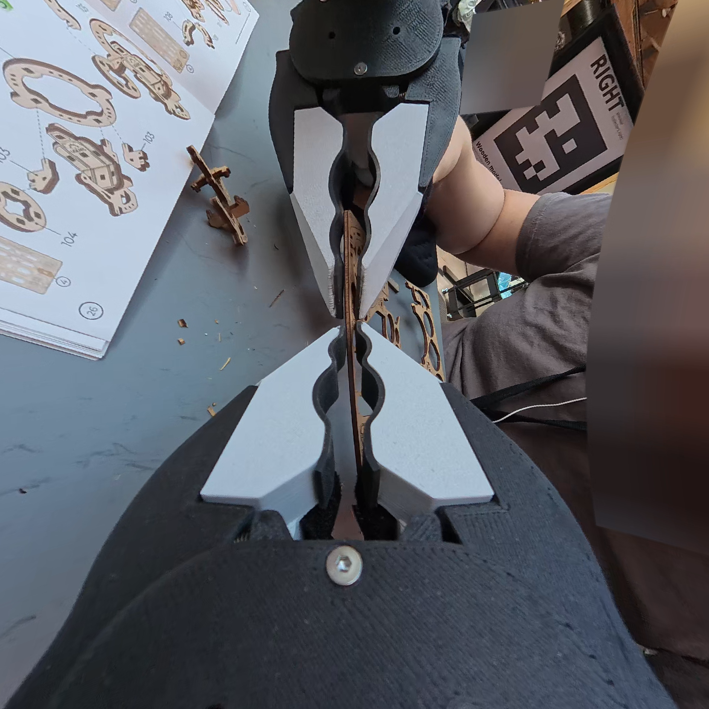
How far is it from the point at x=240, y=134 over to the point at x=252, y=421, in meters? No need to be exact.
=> 0.20 m
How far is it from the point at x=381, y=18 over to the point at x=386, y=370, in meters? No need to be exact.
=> 0.16 m
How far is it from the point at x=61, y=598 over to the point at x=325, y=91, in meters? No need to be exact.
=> 0.22 m
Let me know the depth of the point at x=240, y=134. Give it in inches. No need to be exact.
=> 7 in
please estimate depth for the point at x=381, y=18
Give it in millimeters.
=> 140 mm
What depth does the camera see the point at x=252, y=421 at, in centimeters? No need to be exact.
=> 8 cm
